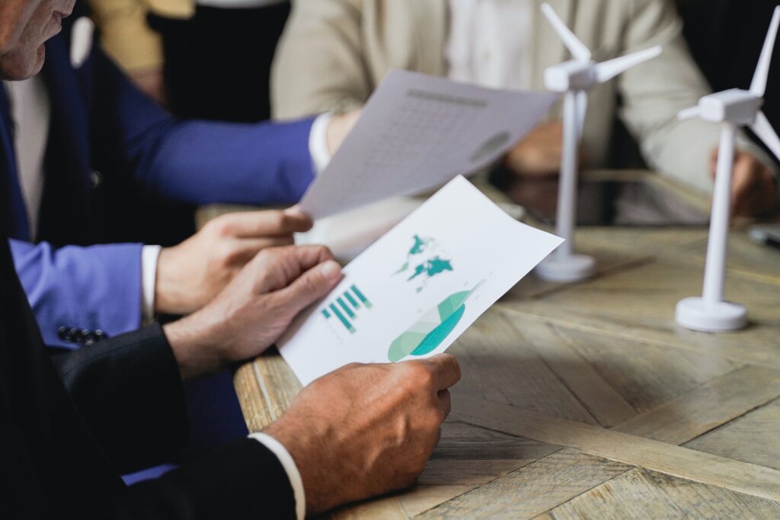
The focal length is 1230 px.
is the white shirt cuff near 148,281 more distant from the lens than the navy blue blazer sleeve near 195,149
nope
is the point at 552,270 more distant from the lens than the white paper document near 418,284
yep
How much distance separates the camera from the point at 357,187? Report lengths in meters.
1.341 m from the camera.
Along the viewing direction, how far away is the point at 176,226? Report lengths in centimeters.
Close to 201.3 cm.
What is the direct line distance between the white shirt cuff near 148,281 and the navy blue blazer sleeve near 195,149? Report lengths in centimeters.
Around 41.3 cm, point to point.
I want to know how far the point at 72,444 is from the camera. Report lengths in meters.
Close to 1.007 m.
